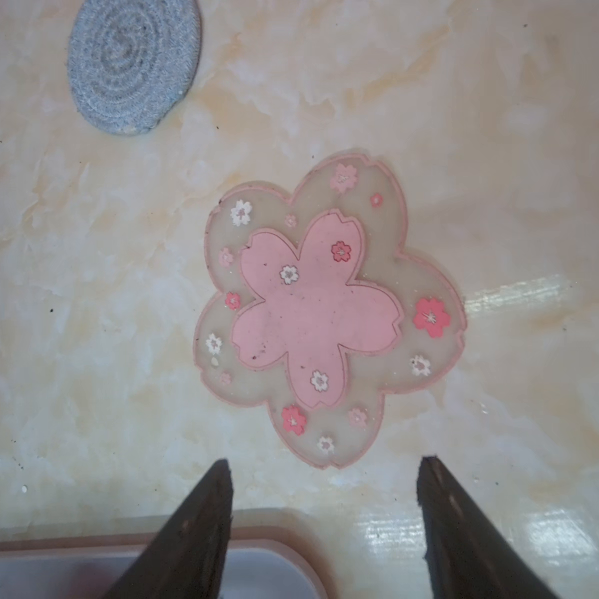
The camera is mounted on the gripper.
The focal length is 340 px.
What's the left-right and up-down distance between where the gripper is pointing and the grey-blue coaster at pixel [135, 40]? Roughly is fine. Left: 12 cm; up: 12 cm
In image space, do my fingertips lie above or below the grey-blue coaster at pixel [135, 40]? Below
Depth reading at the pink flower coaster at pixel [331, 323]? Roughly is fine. ~18 cm
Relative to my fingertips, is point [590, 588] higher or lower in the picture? Lower
